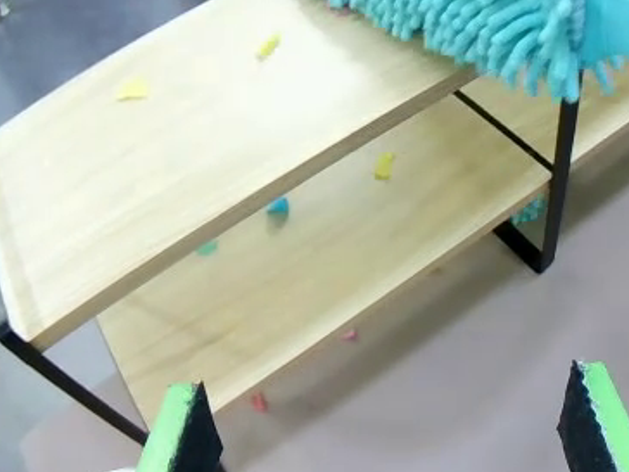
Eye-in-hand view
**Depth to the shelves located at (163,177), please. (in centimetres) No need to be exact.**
Around 36 centimetres.

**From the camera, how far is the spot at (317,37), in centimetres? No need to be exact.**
Its depth is about 40 centimetres.

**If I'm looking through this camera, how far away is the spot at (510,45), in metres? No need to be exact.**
I'd estimate 0.30 metres.

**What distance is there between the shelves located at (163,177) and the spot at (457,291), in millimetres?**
Estimated: 391 millimetres.

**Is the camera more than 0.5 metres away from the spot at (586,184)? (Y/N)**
Y

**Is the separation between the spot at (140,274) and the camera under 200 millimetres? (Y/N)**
N

